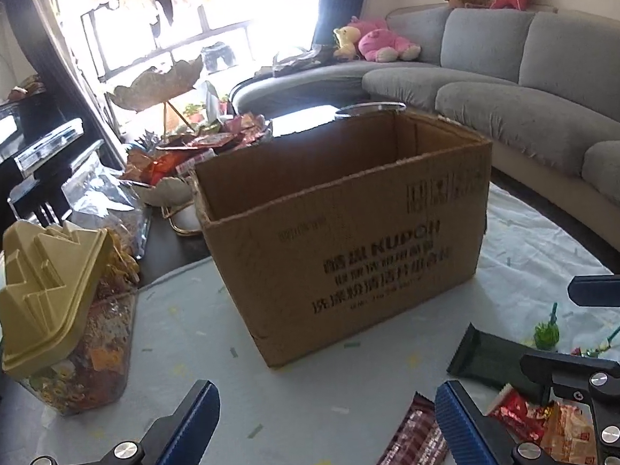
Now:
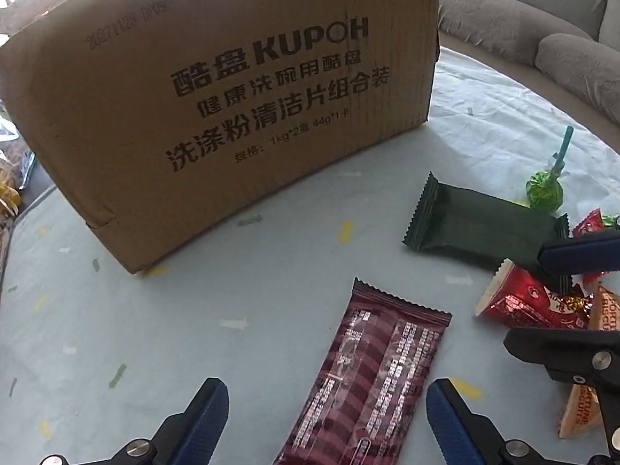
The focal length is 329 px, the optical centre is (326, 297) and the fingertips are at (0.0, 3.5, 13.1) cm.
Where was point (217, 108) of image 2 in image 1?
[346, 280]
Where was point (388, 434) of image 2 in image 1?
out of view
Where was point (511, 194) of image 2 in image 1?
[524, 335]
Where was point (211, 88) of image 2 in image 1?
[344, 270]
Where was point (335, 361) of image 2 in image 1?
[400, 436]
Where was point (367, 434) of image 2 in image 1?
out of view
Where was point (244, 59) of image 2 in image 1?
[365, 253]
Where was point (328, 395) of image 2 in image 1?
[394, 454]
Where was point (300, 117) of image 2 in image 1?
[392, 284]
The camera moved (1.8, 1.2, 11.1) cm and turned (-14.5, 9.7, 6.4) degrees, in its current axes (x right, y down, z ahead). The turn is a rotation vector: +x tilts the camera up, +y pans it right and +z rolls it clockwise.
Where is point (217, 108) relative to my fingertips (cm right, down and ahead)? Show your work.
In image 1: (346, 280)
Lens distortion: too large to triangulate
Estimated depth ≈ 12.5 cm
Right of the camera ≈ -4.9 cm
Down from the camera ≈ -8.5 cm
From the fingertips = (right, down, depth) − fingertips = (-4.9, -8.5, 12.5) − (0.0, 3.5, 13.1) = (-4.9, -12.0, -0.6) cm
Between the fingers? no
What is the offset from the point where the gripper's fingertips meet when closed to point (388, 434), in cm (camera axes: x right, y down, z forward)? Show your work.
In image 1: out of view, so can't triangulate
Estimated depth ≈ 11.4 cm
Right of the camera ≈ 2.3 cm
Down from the camera ≈ 5.1 cm
From the fingertips = (right, down, depth) − fingertips = (2.3, 5.1, 11.4) − (0.0, 3.5, 13.1) = (2.3, 1.6, -1.7) cm
Between the fingers? maybe
